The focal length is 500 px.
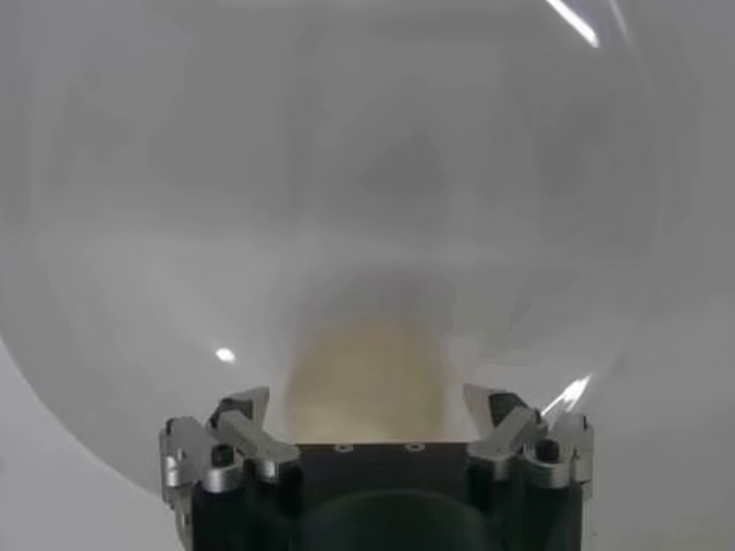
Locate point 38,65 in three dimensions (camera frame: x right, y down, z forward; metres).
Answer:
(-0.139, -0.089, 0.204)

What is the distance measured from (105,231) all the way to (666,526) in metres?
0.333

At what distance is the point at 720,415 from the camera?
0.900 ft

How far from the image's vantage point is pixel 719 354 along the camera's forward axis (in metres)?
0.269

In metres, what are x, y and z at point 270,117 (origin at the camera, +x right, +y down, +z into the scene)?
(-0.044, -0.072, 0.225)

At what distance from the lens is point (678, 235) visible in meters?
0.255

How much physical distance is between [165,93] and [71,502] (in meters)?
0.202

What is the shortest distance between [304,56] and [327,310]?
0.117 meters

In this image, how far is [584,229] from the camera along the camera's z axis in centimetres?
24.6

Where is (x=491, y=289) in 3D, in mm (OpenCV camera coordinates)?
(61, 7, 246)

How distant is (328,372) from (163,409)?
82mm

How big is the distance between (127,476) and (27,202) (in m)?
0.137

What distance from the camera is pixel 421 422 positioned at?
0.834 feet

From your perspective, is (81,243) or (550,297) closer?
(81,243)

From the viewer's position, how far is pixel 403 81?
0.752 feet

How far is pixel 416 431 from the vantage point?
0.843 ft

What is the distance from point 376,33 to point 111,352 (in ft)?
0.629

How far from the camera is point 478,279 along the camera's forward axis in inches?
9.64

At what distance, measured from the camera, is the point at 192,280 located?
230 millimetres

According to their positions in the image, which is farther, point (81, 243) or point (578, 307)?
point (578, 307)
